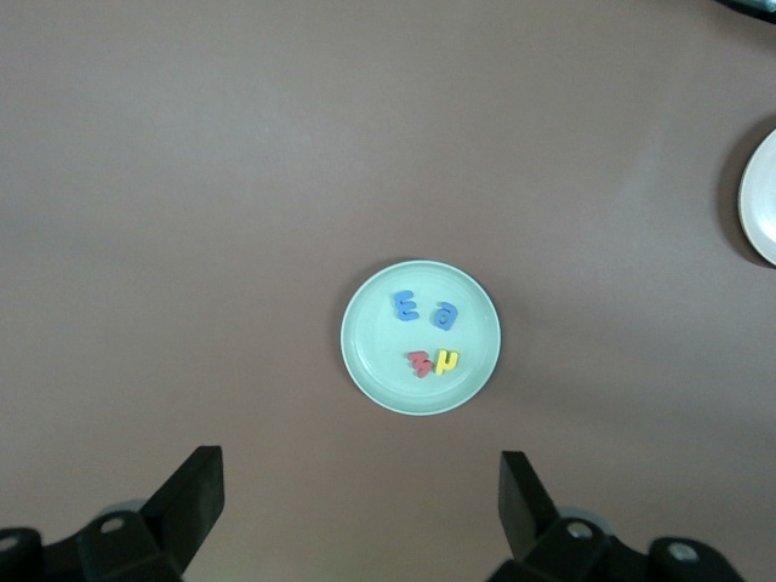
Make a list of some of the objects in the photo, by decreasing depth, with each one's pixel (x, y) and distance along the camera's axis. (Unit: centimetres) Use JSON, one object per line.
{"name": "yellow letter", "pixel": [446, 361], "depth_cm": 61.4}
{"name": "turquoise plate", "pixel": [418, 337], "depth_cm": 61.3}
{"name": "blue letter", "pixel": [403, 302], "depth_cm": 60.3}
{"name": "blue letter", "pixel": [445, 317], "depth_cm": 60.2}

